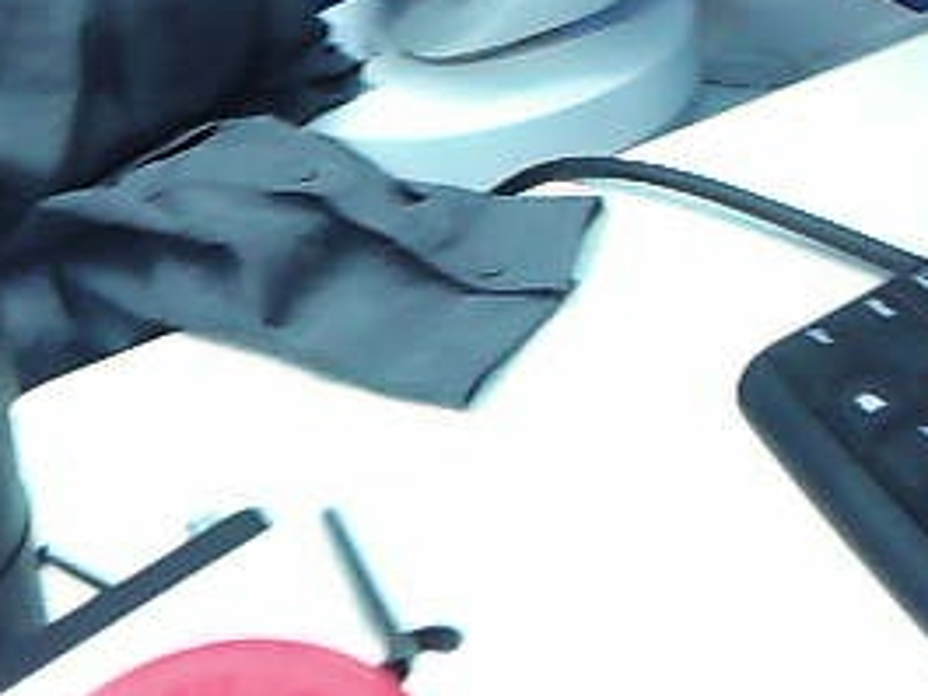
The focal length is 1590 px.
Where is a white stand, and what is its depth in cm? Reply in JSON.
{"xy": [611, 78], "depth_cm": 66.6}
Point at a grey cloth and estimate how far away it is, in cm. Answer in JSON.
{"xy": [12, 85], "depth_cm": 57.9}
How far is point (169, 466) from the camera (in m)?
0.506
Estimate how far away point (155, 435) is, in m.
0.520
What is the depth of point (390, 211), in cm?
55.3
